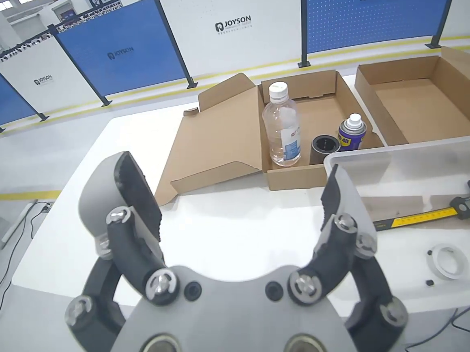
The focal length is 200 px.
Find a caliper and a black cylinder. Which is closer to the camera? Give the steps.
Caliper: pixel (424, 215), depth ≈ 29.4 cm
Black cylinder: pixel (319, 148), depth ≈ 35.5 cm
Comparison: 29.4 < 35.5
Closer to the camera: caliper
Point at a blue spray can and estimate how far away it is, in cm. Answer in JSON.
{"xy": [351, 133], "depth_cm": 33.2}
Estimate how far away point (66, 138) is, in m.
2.628
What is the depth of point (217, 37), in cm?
225.8
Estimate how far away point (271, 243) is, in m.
0.334
